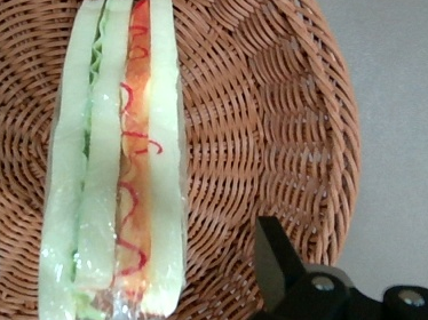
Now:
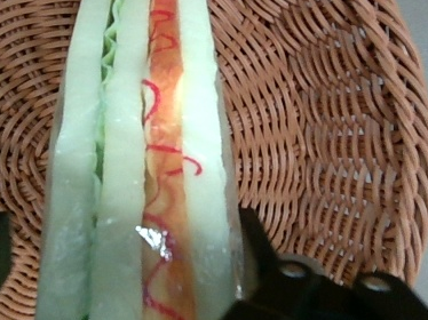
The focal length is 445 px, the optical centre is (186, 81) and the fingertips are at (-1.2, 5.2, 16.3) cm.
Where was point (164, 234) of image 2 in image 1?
[133, 196]
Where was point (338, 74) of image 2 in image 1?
[284, 74]
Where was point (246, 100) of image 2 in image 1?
[212, 95]
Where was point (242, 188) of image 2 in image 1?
[210, 166]
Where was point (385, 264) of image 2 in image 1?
[321, 225]
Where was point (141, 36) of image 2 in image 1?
[121, 47]
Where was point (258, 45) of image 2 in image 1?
[221, 49]
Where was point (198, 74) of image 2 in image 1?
[163, 78]
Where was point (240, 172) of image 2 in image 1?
[208, 153]
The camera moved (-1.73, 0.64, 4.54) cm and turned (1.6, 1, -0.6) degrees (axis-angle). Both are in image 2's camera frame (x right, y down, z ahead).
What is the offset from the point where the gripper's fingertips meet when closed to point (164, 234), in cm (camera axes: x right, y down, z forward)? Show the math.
Match in image 1: (133, 196)
Lens distortion: small
With the camera's turn undone = (133, 196) rotated by (-1.6, -1, 0.6) degrees = (123, 209)
Disparity in x = 123 − 164 = -41 px
Pixels from centre = 123 − 186 = -63 px
Depth = (focal length × move right − pixels from centre × move ahead) ÷ disparity = (445 × (-1.73) − (-63) × 4.54) ÷ (-41) = (-769.85 − (-286.02)) ÷ (-41) = -483.83 ÷ (-41) = 11.8 cm
Right of the camera = (x − centre x) × depth ÷ focal length = (164 − 186) × 11.8 ÷ 445 = -0.6 cm
Down from the camera = (y − centre y) × depth ÷ focal length = (234 − 81) × 11.8 ÷ 445 = 4.1 cm
Offset = (right, down, depth) − fingertips = (-0.6, 4.1, 11.8) − (-1.2, 5.2, 16.3) = (0.6, -1.1, -4.5) cm
If I closed now, would that point be between the fingertips? no
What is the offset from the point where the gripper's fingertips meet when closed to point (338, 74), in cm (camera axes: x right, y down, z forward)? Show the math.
Match in image 1: (284, 74)
Lens distortion: small
With the camera's turn undone = (284, 74) rotated by (-1.6, -1, 0.6) degrees = (276, 87)
Disparity in x = 276 − 338 = -62 px
Pixels from centre = 276 − 186 = 90 px
Depth = (focal length × move right − pixels from centre × move ahead) ÷ disparity = (445 × (-1.73) − 90 × 4.54) ÷ (-62) = (-769.85 − 408.6) ÷ (-62) = -1178.45 ÷ (-62) = 19.0 cm
Right of the camera = (x − centre x) × depth ÷ focal length = (338 − 186) × 19.0 ÷ 445 = 6.5 cm
Down from the camera = (y − centre y) × depth ÷ focal length = (74 − 81) × 19.0 ÷ 445 = -0.3 cm
Offset = (right, down, depth) − fingertips = (6.5, -0.3, 19.0) − (-1.2, 5.2, 16.3) = (7.7, -5.5, 2.7) cm
If I closed now, would that point be between the fingertips? no
